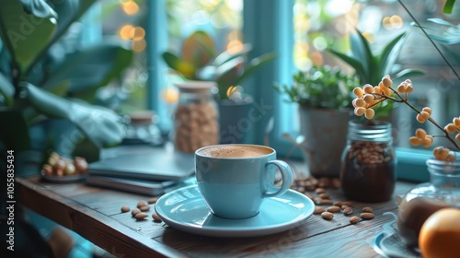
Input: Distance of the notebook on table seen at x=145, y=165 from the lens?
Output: Looks like 1059 millimeters.
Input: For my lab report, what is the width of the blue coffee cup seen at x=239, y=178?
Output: Maybe 77 millimeters.
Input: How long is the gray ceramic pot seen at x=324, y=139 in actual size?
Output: About 89 millimeters.
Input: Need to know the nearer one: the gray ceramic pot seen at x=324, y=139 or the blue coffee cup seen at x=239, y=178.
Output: The blue coffee cup is the nearer one.
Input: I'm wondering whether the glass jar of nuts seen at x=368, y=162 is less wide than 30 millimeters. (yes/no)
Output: no
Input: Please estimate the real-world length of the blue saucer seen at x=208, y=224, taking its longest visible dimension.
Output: It comes to about 164 millimeters.
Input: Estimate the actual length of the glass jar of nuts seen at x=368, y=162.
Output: Looks like 94 millimeters.
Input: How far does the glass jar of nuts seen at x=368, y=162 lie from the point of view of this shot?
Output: 905 millimeters.
